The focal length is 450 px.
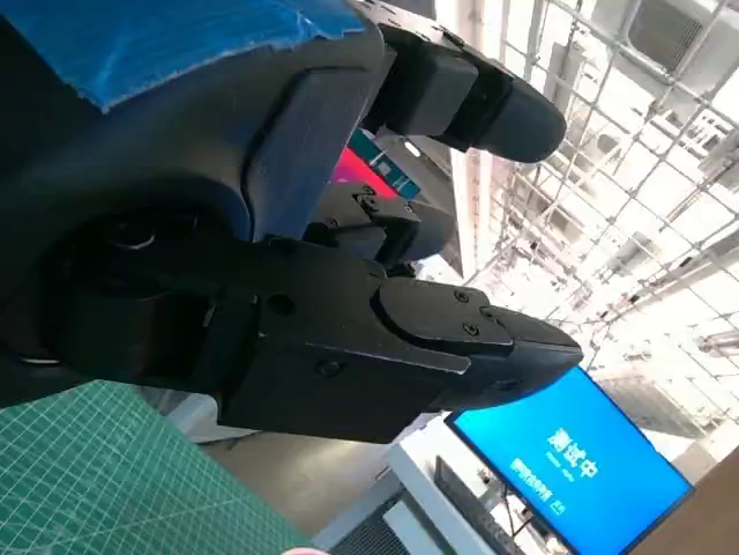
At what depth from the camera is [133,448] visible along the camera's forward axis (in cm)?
38.0

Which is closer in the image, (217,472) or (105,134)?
(105,134)

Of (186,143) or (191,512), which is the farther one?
(191,512)

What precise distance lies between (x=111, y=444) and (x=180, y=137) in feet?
1.268

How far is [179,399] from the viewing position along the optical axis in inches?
58.76

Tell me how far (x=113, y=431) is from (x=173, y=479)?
6.7 centimetres

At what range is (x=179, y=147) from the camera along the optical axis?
56 millimetres

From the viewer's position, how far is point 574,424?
112.0 cm

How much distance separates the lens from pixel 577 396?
3.758ft

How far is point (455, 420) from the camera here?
1073 millimetres

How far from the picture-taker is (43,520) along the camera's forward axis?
269 mm

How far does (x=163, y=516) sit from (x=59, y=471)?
8.9 centimetres

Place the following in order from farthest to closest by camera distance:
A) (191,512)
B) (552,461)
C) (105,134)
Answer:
(552,461), (191,512), (105,134)

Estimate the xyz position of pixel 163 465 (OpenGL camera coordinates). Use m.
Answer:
(-0.180, -0.163, -0.395)

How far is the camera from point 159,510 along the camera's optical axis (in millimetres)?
352

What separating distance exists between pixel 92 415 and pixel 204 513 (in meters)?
0.128

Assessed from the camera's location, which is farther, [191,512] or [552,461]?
[552,461]

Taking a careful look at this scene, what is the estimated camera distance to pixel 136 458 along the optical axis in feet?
1.225

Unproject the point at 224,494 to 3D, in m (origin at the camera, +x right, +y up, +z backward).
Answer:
(-0.141, -0.210, -0.443)

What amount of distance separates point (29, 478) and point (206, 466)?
0.189 meters

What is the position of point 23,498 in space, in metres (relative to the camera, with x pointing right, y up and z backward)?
(-0.206, -0.131, -0.269)

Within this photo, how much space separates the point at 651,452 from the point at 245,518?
111.5cm

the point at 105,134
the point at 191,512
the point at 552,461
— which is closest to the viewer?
the point at 105,134
